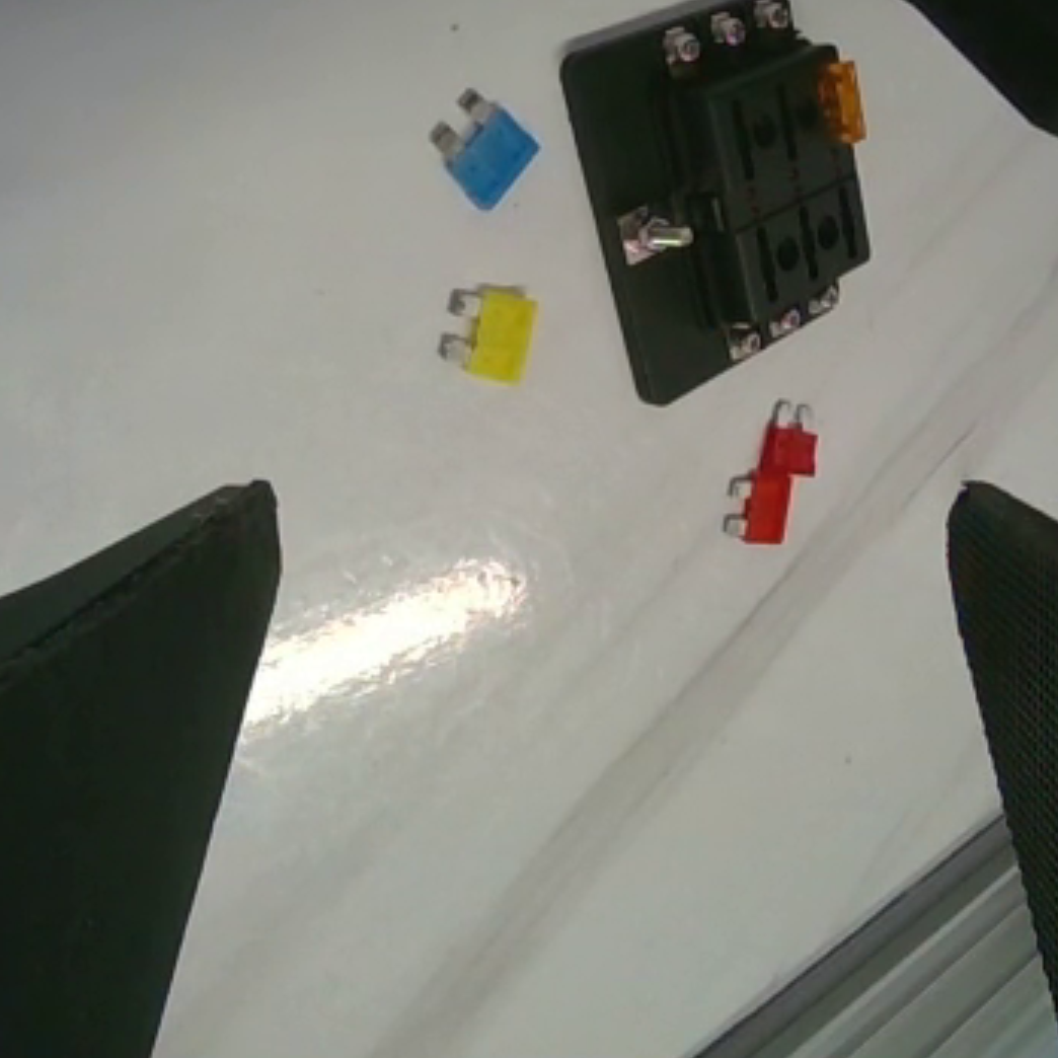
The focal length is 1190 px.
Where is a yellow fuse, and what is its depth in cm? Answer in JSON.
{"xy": [500, 317], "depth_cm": 25.6}
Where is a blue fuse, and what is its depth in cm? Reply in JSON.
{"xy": [484, 159], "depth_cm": 24.9}
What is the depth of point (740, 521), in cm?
31.4
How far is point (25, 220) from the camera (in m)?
0.196
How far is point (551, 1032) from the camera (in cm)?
29.8
